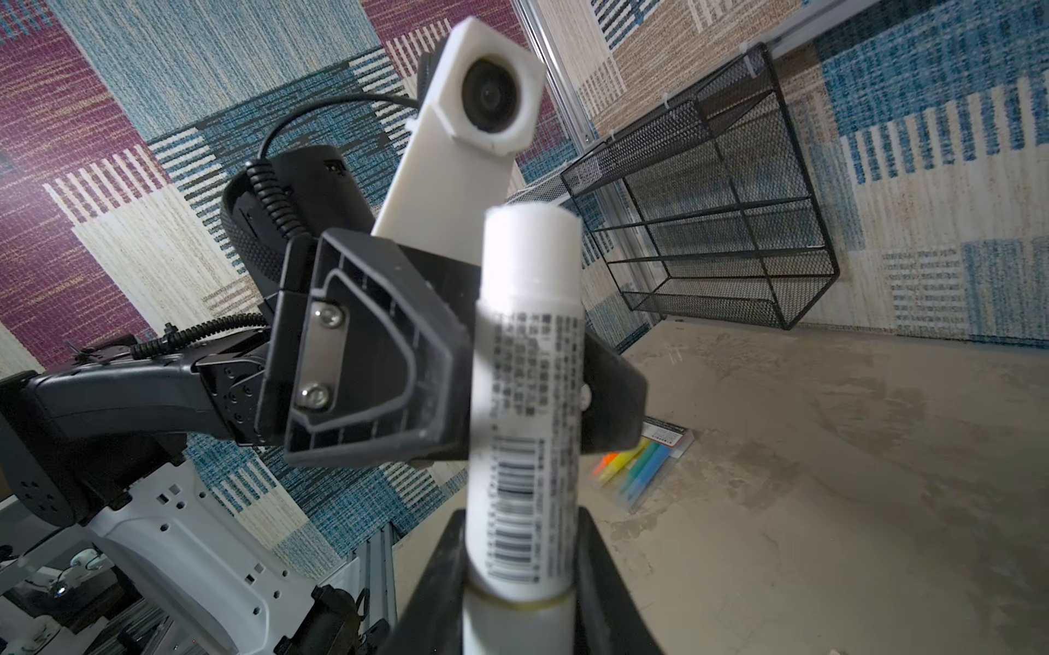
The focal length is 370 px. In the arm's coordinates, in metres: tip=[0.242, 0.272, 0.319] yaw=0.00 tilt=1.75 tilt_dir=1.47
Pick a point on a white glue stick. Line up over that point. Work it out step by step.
White glue stick: pixel (525, 397)
Where the gripper would land: (514, 533)
Offset right in the image ≈ 0.022 m
Offset up in the image ≈ -0.015 m, after correcting for the viewing angle (in raw pixels, the point is above the landing spot)
Image right, in the arm's axes = (cos(yaw), sin(yaw)) = (cos(0.00), sin(0.00)) = (1.000, 0.000)
Image up, in the arm's axes = (-sin(yaw), cos(yaw)) = (0.000, 1.000)
Move = offset right × image right + offset up × image up = 0.022 × (1.000, 0.000) + (-0.015) × (0.000, 1.000) = (0.022, -0.015) m
Target = tip + move = (0.242, 0.272) + (0.022, -0.015) = (0.264, 0.257) m
Length of the move = √(0.022² + (-0.015)²) = 0.027 m
Lined up to begin with (within 0.02 m)? 0.027 ≥ 0.02, so no
